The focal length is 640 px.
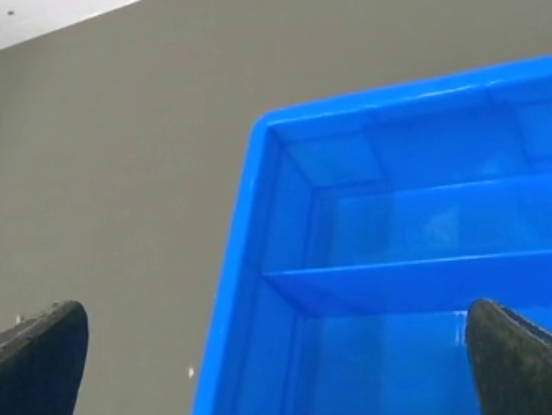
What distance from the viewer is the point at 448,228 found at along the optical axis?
366 millimetres

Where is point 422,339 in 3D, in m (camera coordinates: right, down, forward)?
(0.078, 0.071, 0.338)

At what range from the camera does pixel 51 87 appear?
0.66 m

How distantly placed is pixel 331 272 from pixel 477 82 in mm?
119

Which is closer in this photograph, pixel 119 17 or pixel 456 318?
pixel 456 318

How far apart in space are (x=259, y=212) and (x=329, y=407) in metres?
0.11

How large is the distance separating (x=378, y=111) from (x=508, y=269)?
0.344 ft

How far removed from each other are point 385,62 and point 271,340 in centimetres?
23.1

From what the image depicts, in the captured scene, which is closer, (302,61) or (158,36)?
(302,61)

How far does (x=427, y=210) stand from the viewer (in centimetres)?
37.9

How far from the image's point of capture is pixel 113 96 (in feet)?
1.97

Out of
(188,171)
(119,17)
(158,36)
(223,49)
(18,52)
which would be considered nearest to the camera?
(188,171)

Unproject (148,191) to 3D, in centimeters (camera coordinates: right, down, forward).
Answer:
(-10.0, -1.3, 50.8)

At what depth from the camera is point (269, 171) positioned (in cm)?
36.0

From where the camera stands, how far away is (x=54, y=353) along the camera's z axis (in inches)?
5.02

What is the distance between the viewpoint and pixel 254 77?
52.2cm

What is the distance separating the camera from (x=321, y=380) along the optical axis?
0.35 m

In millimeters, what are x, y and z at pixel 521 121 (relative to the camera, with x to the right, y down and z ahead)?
(128, -45, 329)

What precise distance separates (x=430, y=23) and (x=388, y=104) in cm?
16.4

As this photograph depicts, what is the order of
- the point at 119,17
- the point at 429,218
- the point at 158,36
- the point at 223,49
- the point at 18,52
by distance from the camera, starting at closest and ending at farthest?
1. the point at 429,218
2. the point at 223,49
3. the point at 158,36
4. the point at 119,17
5. the point at 18,52

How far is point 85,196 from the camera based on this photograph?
1.781ft

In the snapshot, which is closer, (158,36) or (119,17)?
(158,36)

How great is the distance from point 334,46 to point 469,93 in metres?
0.20
